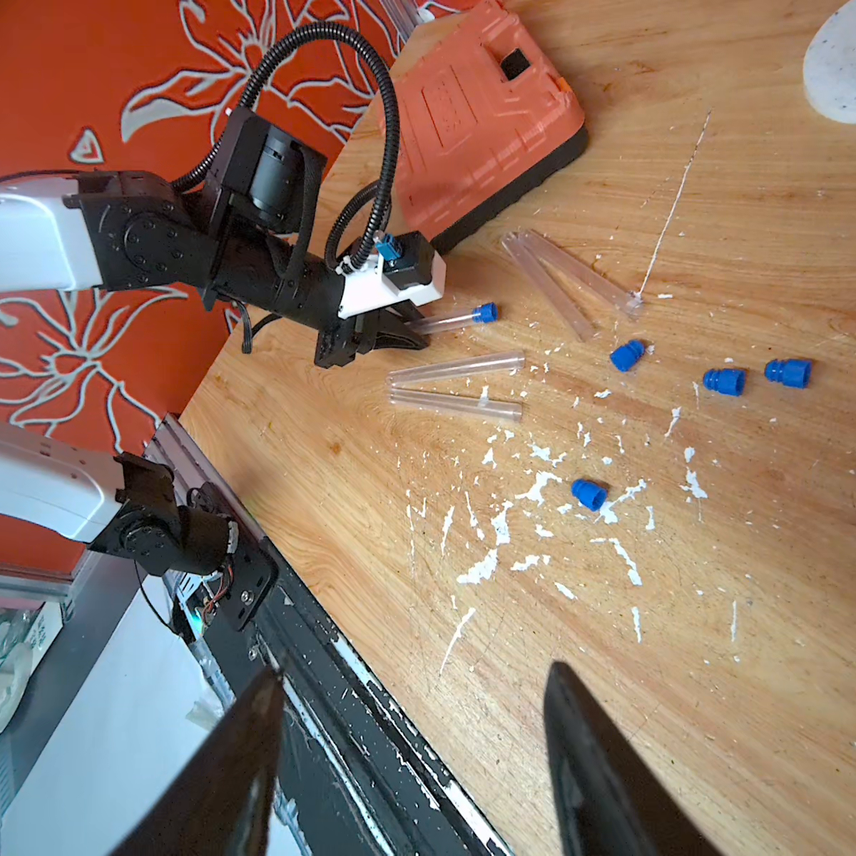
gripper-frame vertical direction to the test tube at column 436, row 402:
down
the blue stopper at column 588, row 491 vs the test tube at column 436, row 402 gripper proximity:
blue stopper
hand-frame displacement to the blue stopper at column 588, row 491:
right: 4.6 inches, down: 4.0 inches and forward: 8.4 inches
